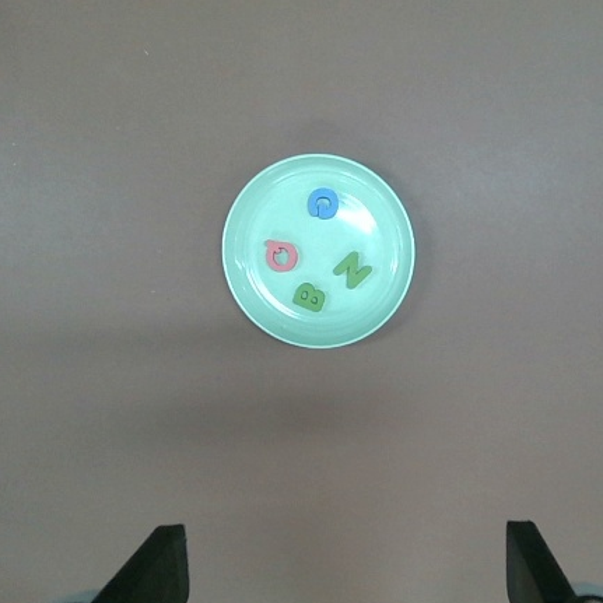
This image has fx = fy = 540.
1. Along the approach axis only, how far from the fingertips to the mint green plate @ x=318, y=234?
Roughly 43 centimetres.
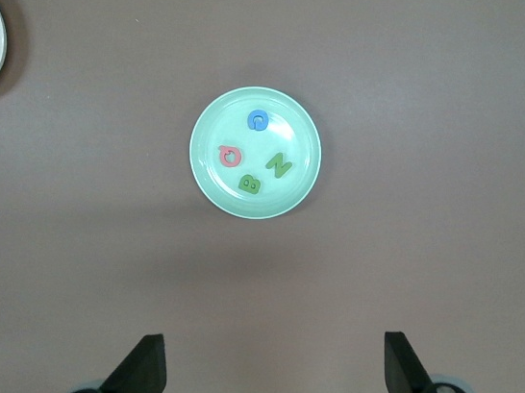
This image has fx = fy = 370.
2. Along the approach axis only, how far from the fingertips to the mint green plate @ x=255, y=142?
Roughly 43 centimetres.
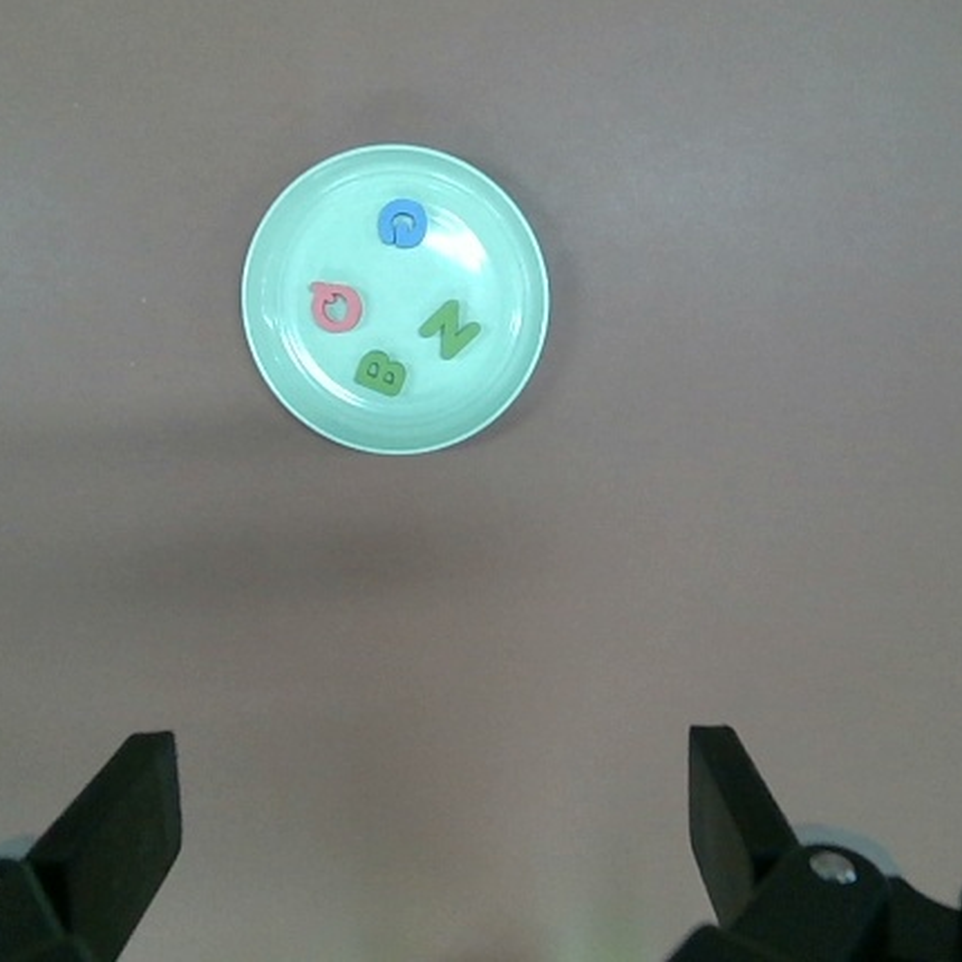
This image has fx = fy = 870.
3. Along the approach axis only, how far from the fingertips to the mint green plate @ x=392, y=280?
Roughly 43 centimetres.
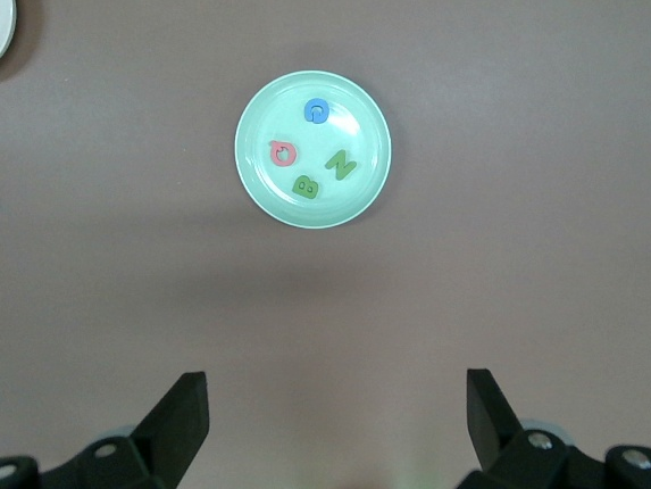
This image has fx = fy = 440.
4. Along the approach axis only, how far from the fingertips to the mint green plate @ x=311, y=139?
Roughly 43 centimetres.
